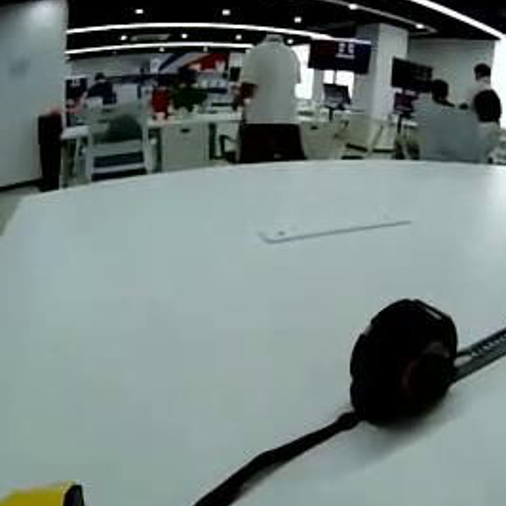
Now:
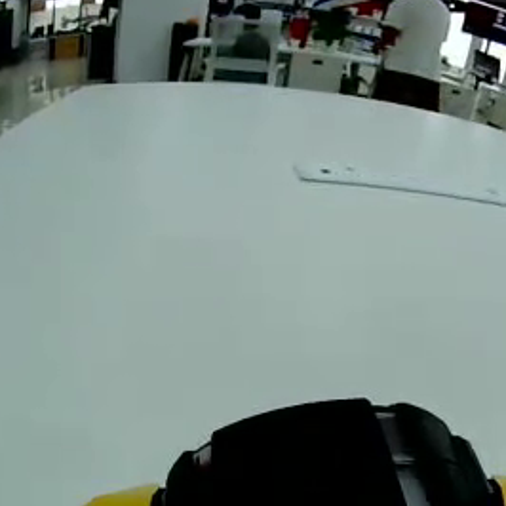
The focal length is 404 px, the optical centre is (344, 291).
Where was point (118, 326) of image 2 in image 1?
[245, 338]
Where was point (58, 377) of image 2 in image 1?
[232, 370]
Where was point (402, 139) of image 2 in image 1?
[315, 193]
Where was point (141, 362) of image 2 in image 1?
[273, 348]
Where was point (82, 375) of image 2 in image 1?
[246, 364]
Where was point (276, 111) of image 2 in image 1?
[205, 193]
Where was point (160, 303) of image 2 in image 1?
[258, 322]
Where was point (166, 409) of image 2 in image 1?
[303, 361]
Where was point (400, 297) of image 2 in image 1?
[374, 288]
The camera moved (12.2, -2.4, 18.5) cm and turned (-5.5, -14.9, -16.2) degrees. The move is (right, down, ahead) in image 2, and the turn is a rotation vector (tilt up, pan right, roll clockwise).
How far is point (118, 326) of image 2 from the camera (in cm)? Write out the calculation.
Match in image 1: (245, 338)
Lens distortion: too large to triangulate
Estimated depth ≈ 19.3 cm
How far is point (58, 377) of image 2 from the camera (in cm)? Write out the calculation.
Match in image 1: (232, 370)
Lens distortion: too large to triangulate
Estimated depth ≈ 15.8 cm
